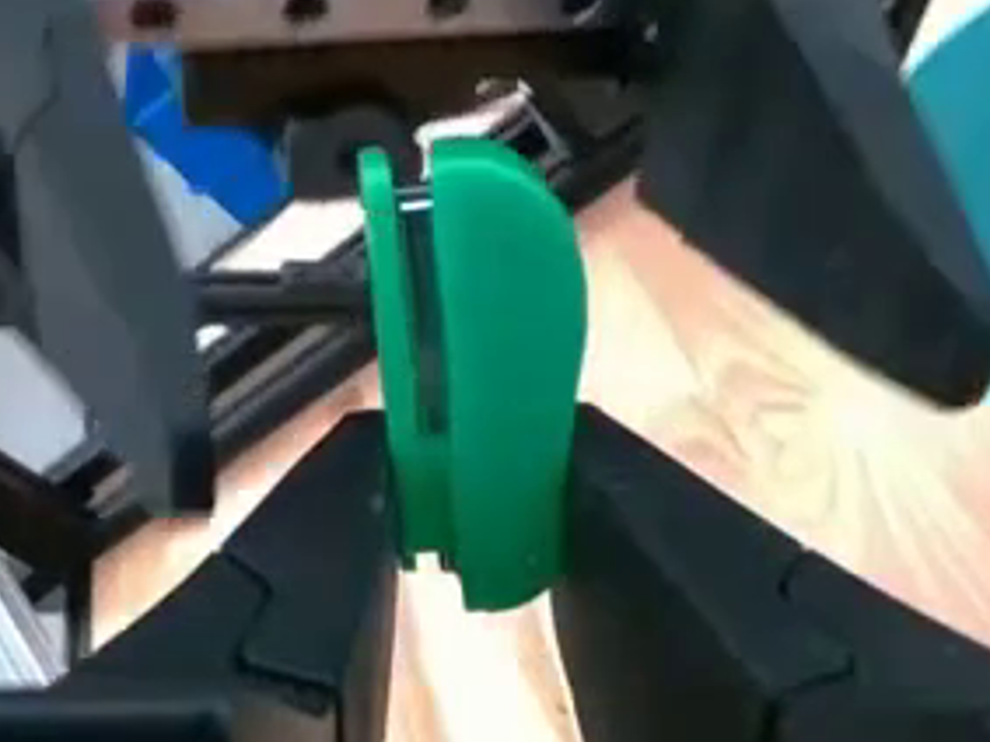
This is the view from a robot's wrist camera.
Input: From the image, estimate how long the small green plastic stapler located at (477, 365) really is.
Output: About 0.041 m.
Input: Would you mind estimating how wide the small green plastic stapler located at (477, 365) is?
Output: About 0.017 m.
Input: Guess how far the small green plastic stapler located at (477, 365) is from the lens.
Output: About 0.095 m.
